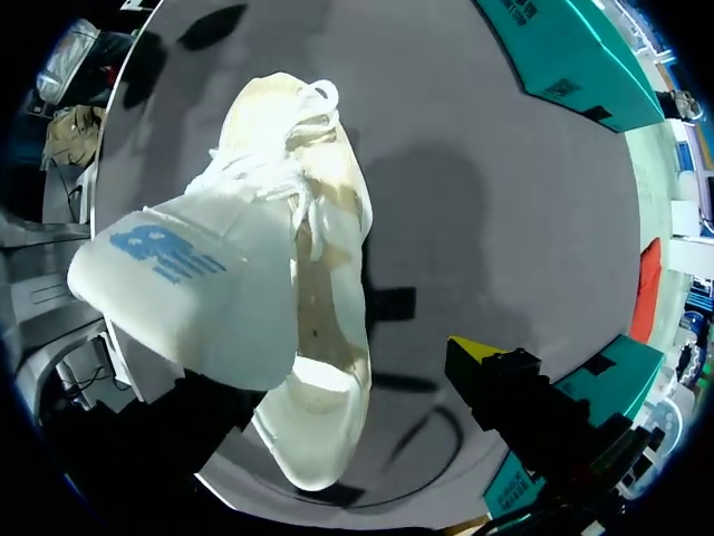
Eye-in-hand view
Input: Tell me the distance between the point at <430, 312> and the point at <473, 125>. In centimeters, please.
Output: 18.4 cm
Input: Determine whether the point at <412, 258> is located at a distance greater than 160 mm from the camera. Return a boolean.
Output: true
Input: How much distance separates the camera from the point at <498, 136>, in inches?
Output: 7.4 in
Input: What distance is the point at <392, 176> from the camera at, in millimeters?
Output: 190 mm
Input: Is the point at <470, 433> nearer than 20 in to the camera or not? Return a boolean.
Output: true
